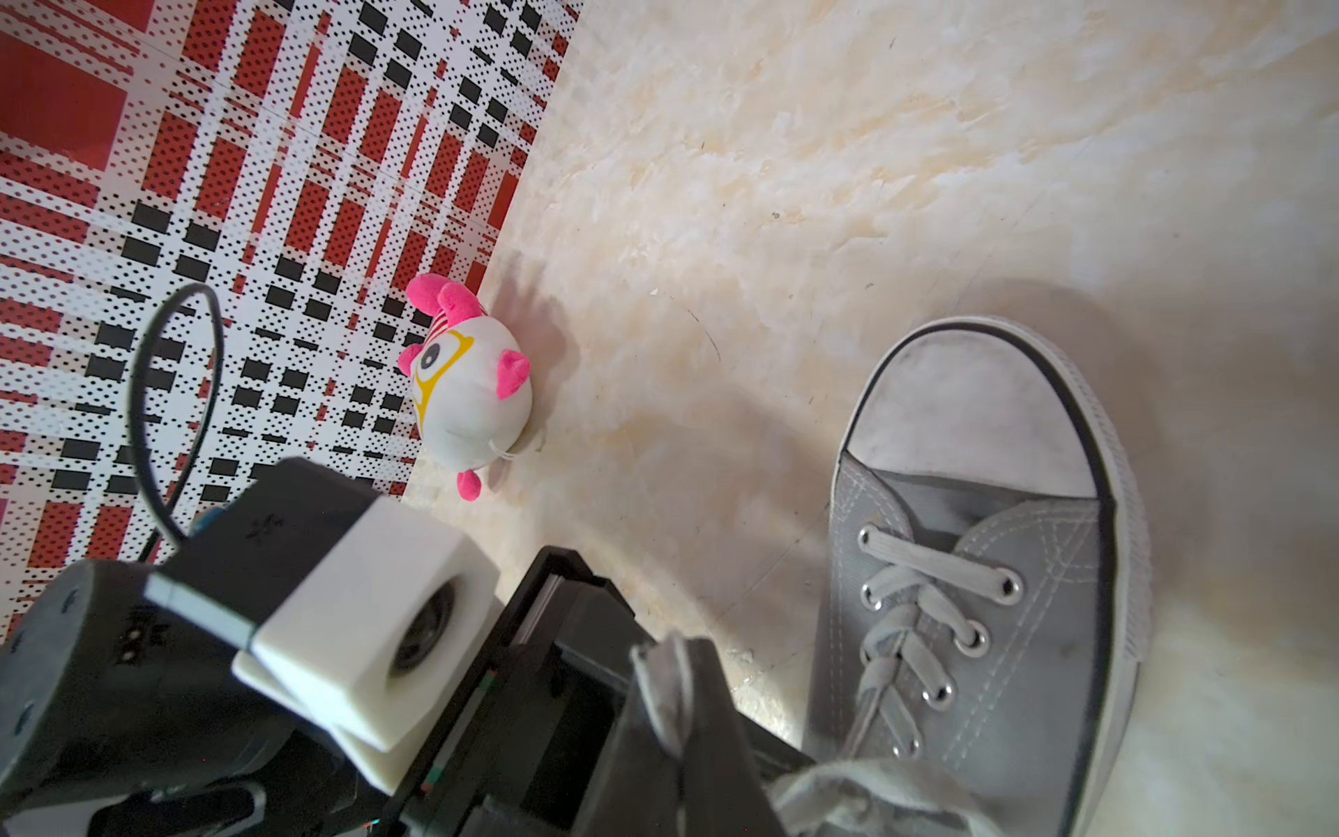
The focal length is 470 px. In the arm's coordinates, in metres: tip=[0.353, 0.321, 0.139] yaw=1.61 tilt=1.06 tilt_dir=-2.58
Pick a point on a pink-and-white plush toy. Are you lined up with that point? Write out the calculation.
Pink-and-white plush toy: at (472, 392)
Spot straight below the gripper: (848, 660)
Error right in the picture: about -0.263 m
Error up in the picture: about 0.161 m
Picture right, in the arm's axes = (cos(yaw), sin(yaw)) = (cos(1.61), sin(1.61)) = (-0.039, 0.999)
Picture up, in the arm's axes = (-sin(yaw), cos(yaw)) = (-0.999, -0.039)
Move = error right * picture right + error up * picture up = -0.263 * (-0.039, 0.999) + 0.161 * (-0.999, -0.039) = (-0.151, -0.269) m
Target = tip + move = (0.353, 0.321) + (-0.151, -0.269) = (0.202, 0.052) m
Distance to move = sqrt((-0.151)^2 + (-0.269)^2) = 0.308 m
Lined up (within 0.02 m)? 0.308 >= 0.02, so no
